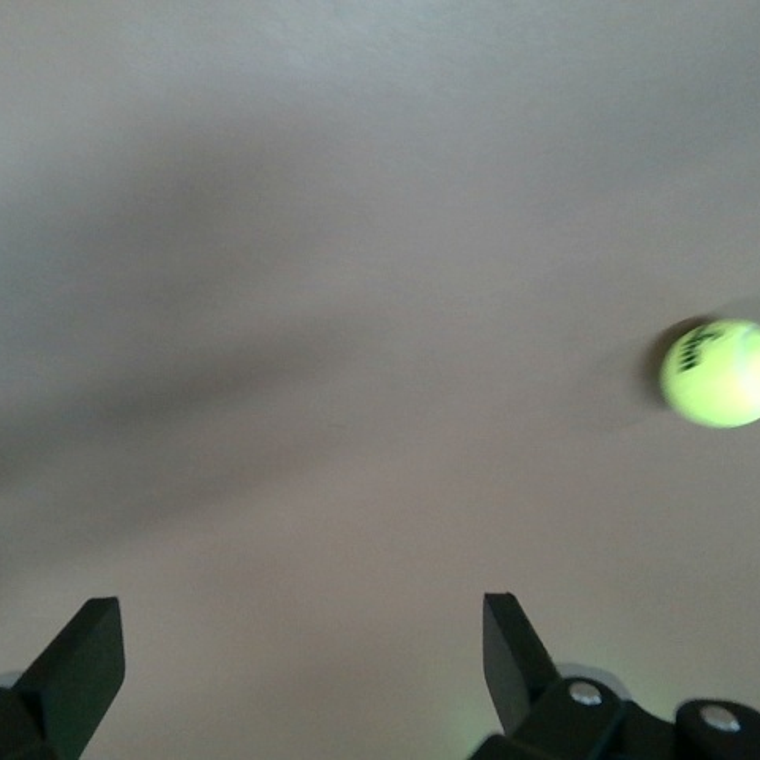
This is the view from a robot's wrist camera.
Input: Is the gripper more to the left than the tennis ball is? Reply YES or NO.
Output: YES
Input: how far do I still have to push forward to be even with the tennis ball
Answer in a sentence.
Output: For the fingertips to be even with the tennis ball, the arm must advance 21.2 cm.
